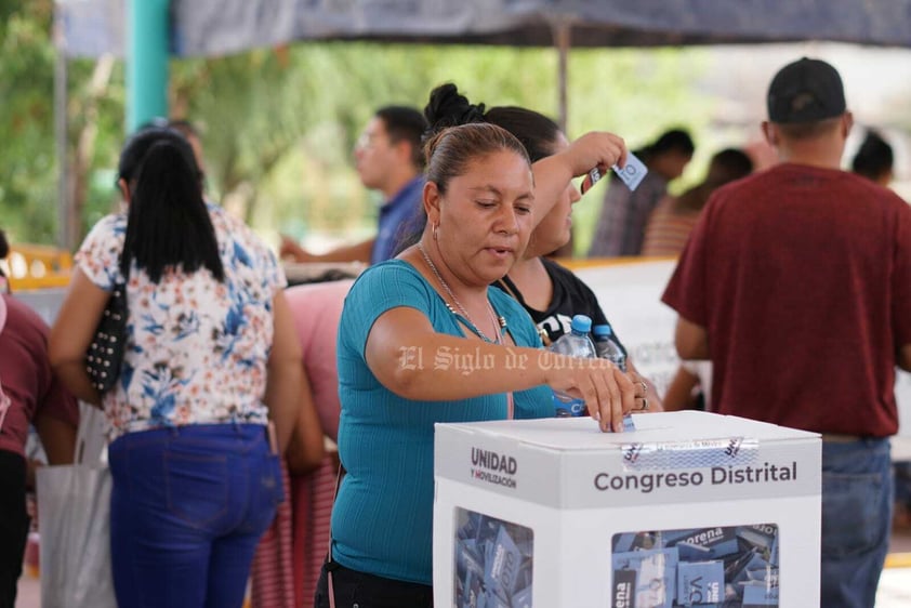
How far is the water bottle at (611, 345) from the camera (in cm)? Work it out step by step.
Edge pixels: (598, 324), (624, 371)
True span ~ 11.7 cm
Span in the image = sqrt((624 - 598)**2 + (371 - 324)**2) = 54 px
Focal length ~ 2390 px
Depth = focal length * true span / span in the image = 2390 * 11.7 / 54 = 517.8 cm
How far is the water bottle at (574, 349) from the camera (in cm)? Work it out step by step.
Edge pixels: (575, 315), (583, 416)
True span ~ 20.2 cm
Span in the image = sqrt((583 - 575)**2 + (416 - 315)**2) = 101 px
Depth = focal length * true span / span in the image = 2390 * 20.2 / 101 = 478.0 cm
